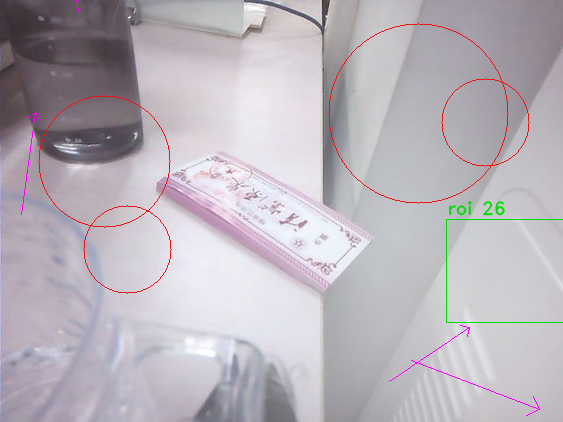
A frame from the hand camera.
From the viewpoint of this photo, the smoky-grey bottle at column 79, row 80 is 240mm away.
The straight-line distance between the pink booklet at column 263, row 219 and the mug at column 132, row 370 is 112mm.
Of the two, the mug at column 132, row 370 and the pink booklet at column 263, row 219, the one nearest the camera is the mug.
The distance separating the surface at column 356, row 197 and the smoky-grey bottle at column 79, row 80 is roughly 205mm.
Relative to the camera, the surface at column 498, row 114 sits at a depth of 250mm.
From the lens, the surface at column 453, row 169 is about 278mm away.
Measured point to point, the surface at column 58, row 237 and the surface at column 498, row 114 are 265mm apart.
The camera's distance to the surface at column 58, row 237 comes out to 211mm.
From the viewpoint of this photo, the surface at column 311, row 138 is 346mm away.
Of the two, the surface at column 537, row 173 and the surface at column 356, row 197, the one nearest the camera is the surface at column 537, row 173.
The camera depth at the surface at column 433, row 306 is 300mm.
